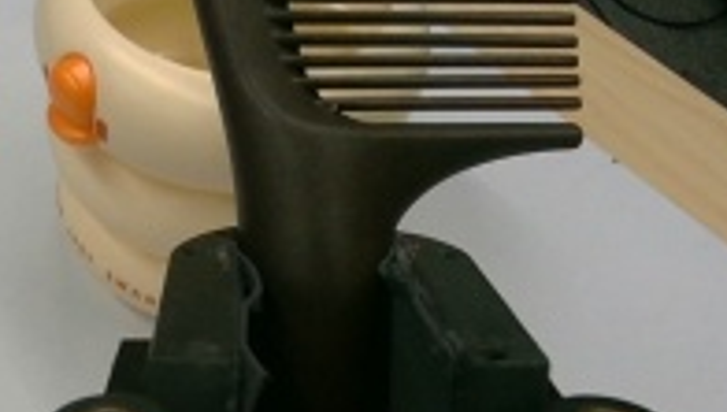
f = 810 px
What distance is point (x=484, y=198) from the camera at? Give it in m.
0.306
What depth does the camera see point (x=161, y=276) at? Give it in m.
0.220
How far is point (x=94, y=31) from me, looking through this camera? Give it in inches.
7.1
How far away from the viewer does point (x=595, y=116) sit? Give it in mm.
379
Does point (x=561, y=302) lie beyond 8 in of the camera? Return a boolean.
true
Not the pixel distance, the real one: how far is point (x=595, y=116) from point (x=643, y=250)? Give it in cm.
9.3
